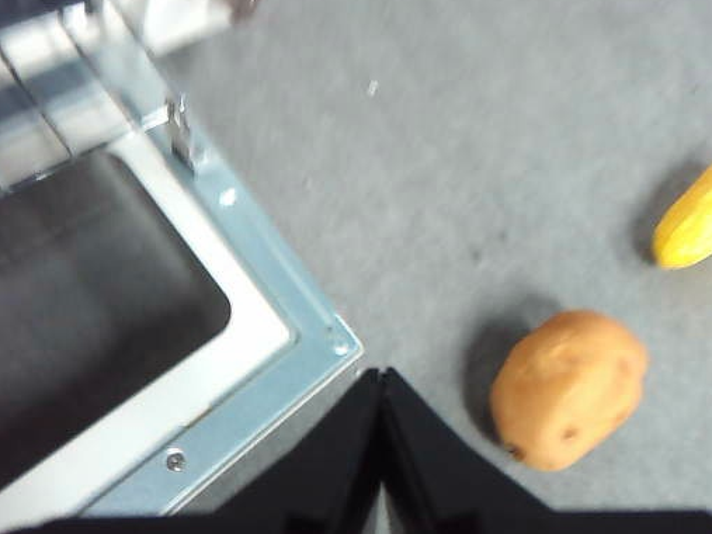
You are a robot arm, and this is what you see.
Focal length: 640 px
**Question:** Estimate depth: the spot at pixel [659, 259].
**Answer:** 40.5 centimetres

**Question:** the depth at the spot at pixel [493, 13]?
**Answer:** 42.5 centimetres

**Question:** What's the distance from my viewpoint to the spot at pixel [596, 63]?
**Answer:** 45.4 centimetres

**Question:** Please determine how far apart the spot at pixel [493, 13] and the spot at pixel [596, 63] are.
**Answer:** 8.9 centimetres

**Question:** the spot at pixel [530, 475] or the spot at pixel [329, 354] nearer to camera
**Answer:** the spot at pixel [329, 354]

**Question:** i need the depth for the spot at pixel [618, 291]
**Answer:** 40.3 centimetres

